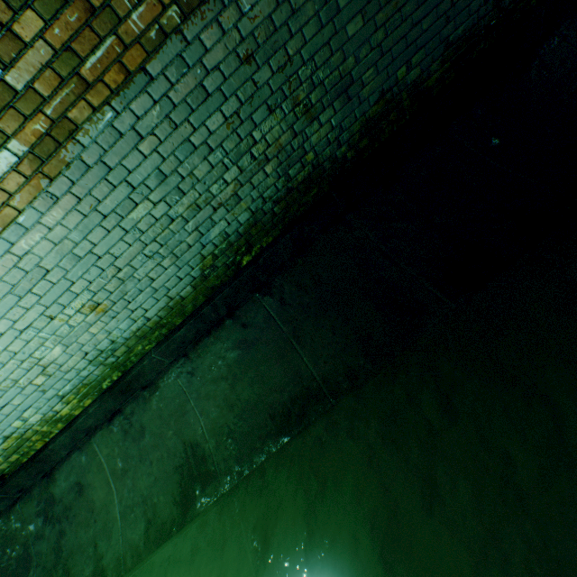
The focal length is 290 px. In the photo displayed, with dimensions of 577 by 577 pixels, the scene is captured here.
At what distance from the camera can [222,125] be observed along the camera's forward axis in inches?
85.4

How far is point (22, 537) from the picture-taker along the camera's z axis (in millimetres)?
3297

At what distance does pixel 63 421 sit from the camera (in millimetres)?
3203

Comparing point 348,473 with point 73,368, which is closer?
point 348,473

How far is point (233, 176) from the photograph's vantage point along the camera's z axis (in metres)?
2.43

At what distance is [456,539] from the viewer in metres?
1.75

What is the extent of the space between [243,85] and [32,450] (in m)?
4.34

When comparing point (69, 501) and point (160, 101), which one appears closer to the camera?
point (160, 101)

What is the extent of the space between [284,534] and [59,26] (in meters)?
3.57

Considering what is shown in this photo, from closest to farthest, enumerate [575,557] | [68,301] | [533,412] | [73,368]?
[575,557]
[533,412]
[68,301]
[73,368]

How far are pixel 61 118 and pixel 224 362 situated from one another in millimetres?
2325

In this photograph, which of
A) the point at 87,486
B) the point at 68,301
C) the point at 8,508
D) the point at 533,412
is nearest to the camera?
the point at 533,412

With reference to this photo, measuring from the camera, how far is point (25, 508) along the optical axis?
11.0ft

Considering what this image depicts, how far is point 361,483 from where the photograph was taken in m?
2.13

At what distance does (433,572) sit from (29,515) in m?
4.26

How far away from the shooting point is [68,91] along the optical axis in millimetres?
1699

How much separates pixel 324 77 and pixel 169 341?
2.80 meters

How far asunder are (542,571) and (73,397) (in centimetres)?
395

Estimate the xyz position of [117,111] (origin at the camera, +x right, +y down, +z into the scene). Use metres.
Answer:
(-1.10, -1.14, 1.86)

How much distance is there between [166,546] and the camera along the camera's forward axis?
8.79ft

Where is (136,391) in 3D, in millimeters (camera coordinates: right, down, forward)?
(-1717, 1167, 3262)

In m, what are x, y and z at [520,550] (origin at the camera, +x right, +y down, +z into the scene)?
(1.29, 1.45, 1.60)

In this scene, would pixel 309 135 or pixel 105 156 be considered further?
pixel 309 135
